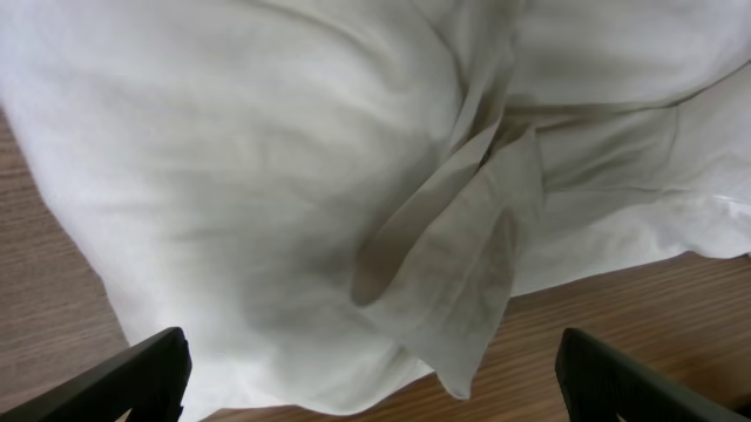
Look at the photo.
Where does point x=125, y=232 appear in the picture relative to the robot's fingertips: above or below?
above

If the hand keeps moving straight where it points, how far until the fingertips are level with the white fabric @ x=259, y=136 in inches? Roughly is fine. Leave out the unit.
2

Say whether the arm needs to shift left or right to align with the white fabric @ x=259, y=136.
left

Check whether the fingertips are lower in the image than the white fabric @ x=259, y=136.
yes

